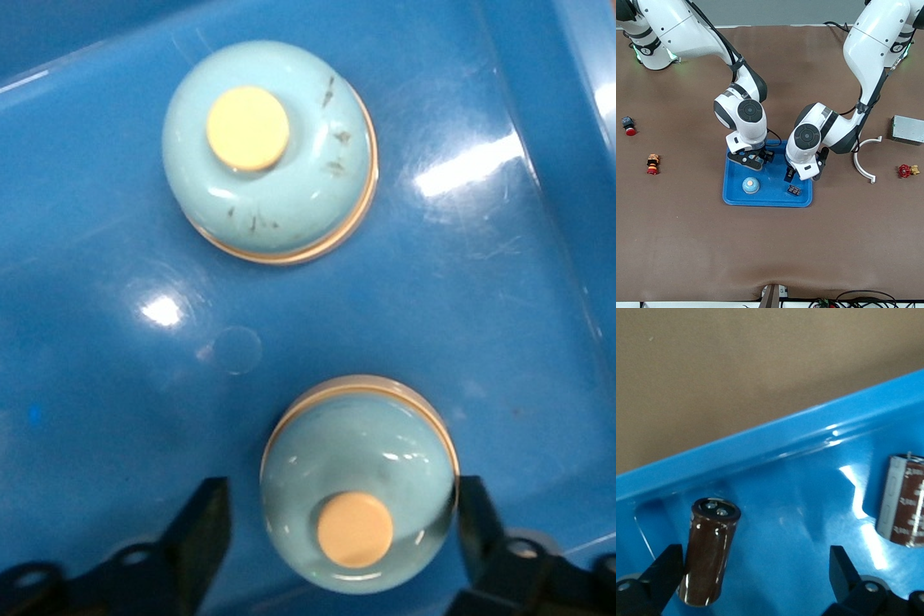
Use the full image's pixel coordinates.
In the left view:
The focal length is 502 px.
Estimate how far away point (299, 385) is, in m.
0.171
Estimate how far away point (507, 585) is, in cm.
9.6
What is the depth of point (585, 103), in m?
0.136
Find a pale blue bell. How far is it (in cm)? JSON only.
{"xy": [360, 484], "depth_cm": 13.1}
